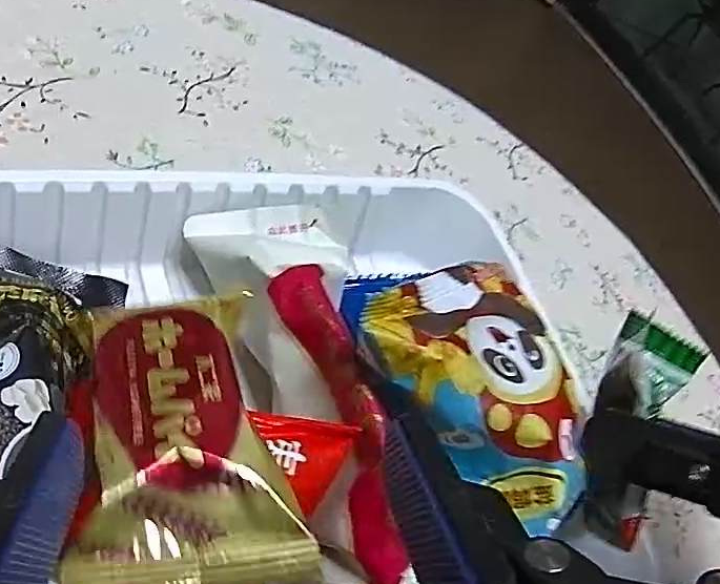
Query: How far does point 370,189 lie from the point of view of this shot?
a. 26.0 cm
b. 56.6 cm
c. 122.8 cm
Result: a
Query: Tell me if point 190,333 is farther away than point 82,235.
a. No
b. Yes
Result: a
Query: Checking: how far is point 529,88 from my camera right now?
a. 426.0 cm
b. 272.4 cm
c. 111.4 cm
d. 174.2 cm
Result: d
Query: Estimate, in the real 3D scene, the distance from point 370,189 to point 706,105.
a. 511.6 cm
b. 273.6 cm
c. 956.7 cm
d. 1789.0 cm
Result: b
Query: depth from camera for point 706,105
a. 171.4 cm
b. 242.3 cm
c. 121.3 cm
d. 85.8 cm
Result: b
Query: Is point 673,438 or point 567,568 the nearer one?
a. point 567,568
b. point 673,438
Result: a
